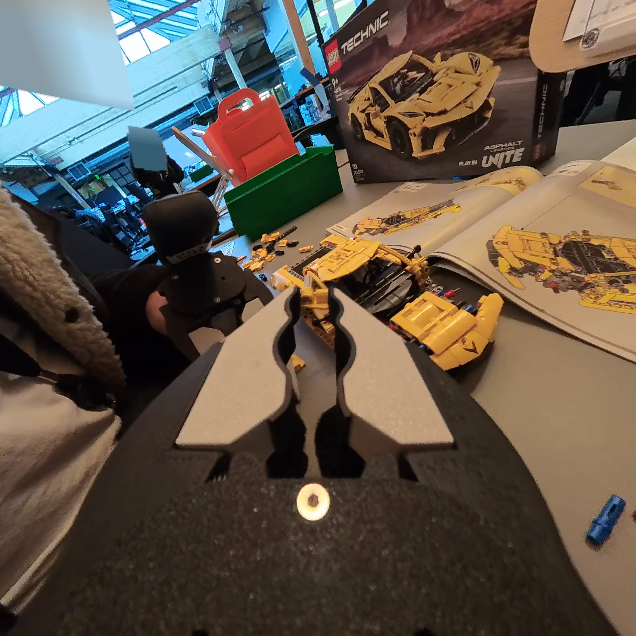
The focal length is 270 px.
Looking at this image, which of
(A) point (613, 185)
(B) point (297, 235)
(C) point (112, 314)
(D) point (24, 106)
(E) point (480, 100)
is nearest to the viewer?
(A) point (613, 185)

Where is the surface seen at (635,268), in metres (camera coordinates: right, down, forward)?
(0.240, -0.037, 0.202)

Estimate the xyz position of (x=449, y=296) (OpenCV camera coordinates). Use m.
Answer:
(0.118, -0.020, 0.241)

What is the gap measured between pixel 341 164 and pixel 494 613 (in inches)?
39.55

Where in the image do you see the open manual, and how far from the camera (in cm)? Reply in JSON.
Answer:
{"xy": [499, 234], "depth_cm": 25.0}

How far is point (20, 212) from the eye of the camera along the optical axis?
23.0cm

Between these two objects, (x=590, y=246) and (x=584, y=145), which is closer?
(x=590, y=246)

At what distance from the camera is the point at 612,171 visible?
0.257 metres

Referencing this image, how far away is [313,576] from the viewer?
0.135ft

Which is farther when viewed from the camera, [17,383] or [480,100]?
[480,100]

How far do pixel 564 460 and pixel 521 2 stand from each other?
45.1cm

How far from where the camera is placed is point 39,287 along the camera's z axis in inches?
9.23

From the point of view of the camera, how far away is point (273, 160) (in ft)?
3.543

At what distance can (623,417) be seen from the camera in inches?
5.72

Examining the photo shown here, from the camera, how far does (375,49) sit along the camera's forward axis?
43.9 cm

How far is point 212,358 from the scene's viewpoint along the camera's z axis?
0.287 feet

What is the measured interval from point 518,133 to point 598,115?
90.27 inches

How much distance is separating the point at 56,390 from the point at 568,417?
0.382 m
